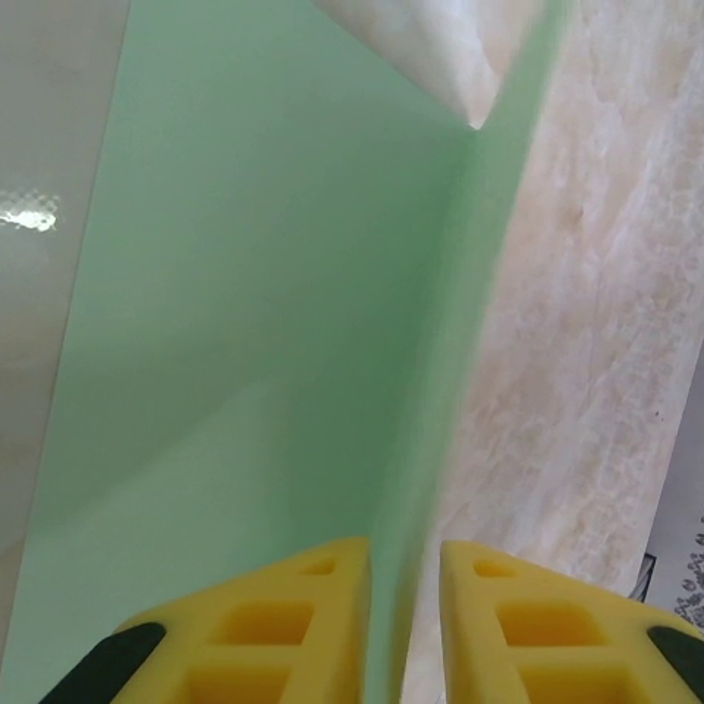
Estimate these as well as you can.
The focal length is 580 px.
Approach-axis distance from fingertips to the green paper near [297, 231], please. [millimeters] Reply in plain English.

Counting only the direction the gripper points, the green paper near [297, 231] is ahead of the jaw tips by 52 mm.

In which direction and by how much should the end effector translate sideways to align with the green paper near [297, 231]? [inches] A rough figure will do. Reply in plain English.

The sideways correction needed to align the end effector with the green paper near [297, 231] is 1 in left.

